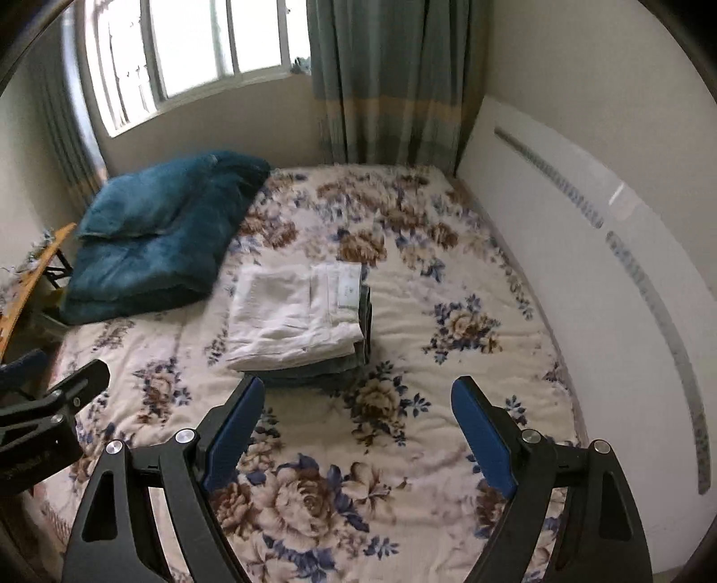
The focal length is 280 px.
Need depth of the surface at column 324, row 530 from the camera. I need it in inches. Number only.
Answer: 15.2
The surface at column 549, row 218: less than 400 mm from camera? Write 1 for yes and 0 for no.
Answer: 0
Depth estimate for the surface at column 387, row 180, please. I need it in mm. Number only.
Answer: 1151
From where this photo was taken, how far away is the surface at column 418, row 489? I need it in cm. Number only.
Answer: 44.0
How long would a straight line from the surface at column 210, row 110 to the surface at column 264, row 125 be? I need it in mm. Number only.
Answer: 337
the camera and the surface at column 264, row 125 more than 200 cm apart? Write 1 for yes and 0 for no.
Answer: 0
